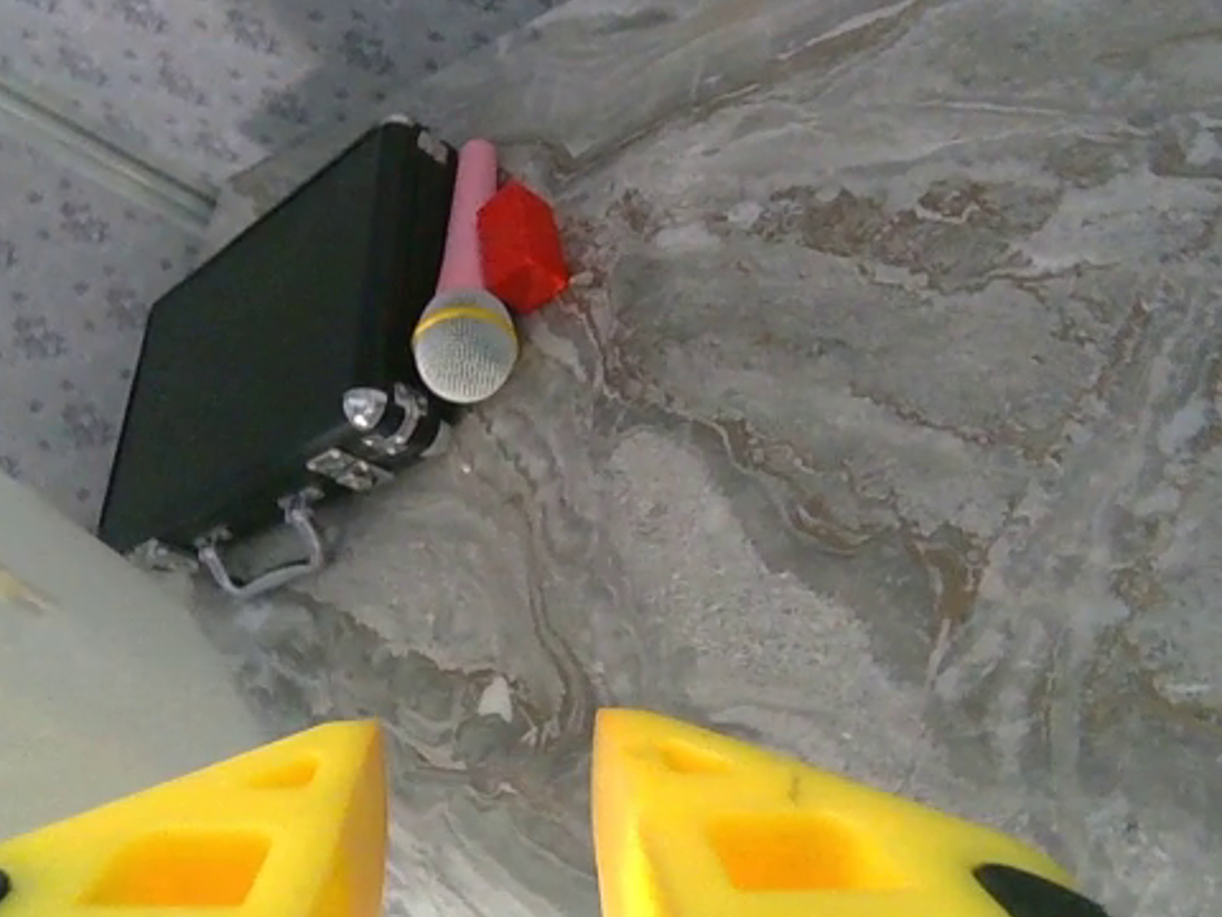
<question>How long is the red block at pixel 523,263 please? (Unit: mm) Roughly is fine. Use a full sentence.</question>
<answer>A ruler laid along the red block at pixel 523,263 would read about 68 mm.</answer>
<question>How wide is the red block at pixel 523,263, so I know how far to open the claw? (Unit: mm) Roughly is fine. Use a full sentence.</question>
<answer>The span of the red block at pixel 523,263 from edge to edge is 39 mm.</answer>
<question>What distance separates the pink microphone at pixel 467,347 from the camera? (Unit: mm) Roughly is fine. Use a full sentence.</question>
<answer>Looking through the camera, the pink microphone at pixel 467,347 is about 479 mm away.</answer>
